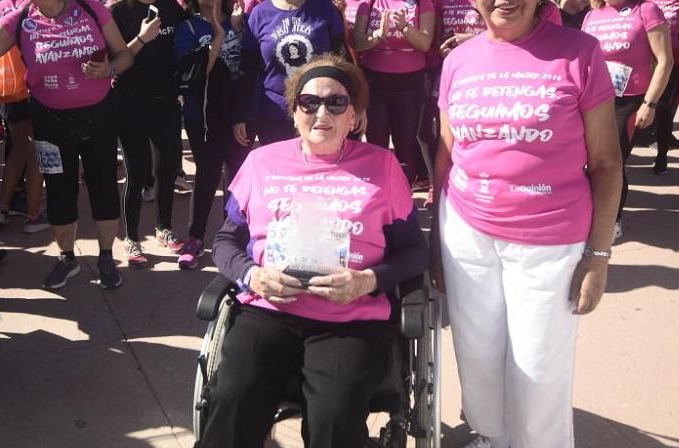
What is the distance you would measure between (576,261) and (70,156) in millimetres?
2938

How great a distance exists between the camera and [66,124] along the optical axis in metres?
3.64

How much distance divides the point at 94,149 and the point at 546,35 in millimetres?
2752

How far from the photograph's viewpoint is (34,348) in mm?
3430

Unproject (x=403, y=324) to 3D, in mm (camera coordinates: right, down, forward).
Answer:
(202, 315, 2009)

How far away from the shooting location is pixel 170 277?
425 centimetres

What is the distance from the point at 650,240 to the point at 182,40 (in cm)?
354

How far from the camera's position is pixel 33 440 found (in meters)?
2.73

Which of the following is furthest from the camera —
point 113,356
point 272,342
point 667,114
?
point 667,114

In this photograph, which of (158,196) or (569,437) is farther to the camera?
(158,196)

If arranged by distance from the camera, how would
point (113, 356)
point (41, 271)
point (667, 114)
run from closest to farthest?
point (113, 356)
point (41, 271)
point (667, 114)

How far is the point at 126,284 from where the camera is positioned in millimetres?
4152

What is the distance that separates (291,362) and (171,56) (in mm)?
2679

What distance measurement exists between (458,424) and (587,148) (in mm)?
1415

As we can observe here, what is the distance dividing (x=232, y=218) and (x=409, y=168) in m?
2.93

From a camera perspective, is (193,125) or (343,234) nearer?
(343,234)

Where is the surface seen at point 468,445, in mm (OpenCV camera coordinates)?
(510, 873, 2513)

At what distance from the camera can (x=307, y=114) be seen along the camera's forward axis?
7.58 feet

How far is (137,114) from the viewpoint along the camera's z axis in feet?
13.3

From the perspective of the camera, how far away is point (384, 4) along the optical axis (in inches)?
188

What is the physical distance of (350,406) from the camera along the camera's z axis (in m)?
1.90

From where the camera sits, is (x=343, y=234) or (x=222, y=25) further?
(x=222, y=25)

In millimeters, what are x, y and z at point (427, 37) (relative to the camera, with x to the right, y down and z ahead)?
(640, -1351, 4607)
